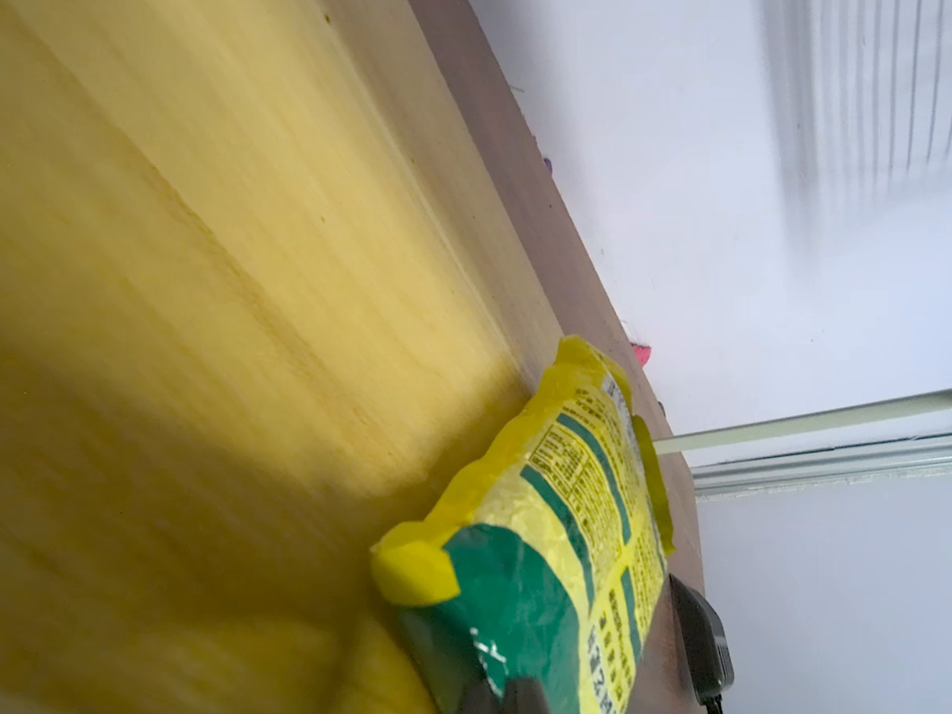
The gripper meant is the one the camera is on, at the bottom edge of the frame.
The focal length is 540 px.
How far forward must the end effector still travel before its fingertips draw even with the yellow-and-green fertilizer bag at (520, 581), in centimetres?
2.7 cm or so.
